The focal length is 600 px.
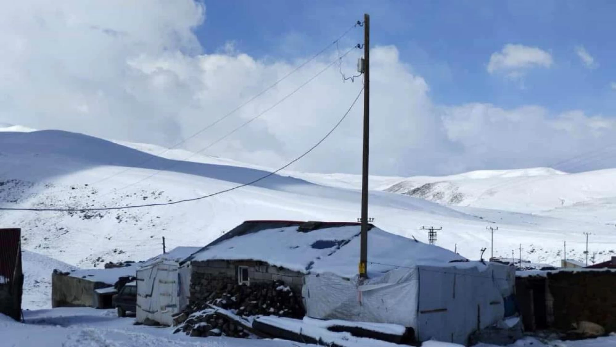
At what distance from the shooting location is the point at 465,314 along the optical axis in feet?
56.1

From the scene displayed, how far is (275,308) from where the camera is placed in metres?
17.8

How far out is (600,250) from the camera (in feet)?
162

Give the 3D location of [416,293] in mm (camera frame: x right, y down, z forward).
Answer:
(2757, 3034, 15180)

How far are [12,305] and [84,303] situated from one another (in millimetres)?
12145

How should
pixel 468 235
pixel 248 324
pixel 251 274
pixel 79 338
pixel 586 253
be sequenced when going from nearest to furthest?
pixel 79 338
pixel 248 324
pixel 251 274
pixel 586 253
pixel 468 235

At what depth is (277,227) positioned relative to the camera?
23734 millimetres

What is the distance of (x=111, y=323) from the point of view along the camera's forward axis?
80.8 ft

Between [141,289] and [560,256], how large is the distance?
36059 mm

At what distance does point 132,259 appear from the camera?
4966cm

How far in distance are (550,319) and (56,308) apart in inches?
1002

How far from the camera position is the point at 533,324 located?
2220 centimetres

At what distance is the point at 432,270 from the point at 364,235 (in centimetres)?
200

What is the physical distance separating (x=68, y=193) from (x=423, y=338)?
193ft

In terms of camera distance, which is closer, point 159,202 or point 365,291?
point 365,291

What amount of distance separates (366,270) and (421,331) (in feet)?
7.67

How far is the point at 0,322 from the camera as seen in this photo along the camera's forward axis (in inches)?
758

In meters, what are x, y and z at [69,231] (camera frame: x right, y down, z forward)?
(-22.35, 5.46, 56.19)

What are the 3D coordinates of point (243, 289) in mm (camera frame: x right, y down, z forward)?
(-2075, 3721, 19344)

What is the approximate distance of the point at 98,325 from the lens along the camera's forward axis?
76.1 ft

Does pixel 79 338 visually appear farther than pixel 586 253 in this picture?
No

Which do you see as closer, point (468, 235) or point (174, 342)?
point (174, 342)

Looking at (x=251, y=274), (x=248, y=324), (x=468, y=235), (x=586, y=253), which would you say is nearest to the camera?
(x=248, y=324)
